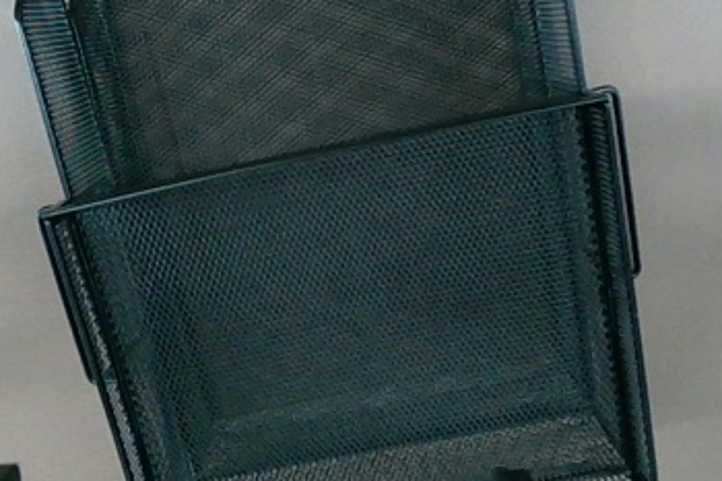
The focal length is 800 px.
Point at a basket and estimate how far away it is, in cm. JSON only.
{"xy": [345, 215], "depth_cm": 49.2}
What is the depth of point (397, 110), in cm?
48.6
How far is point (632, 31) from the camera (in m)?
0.473
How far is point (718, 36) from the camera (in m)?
0.472
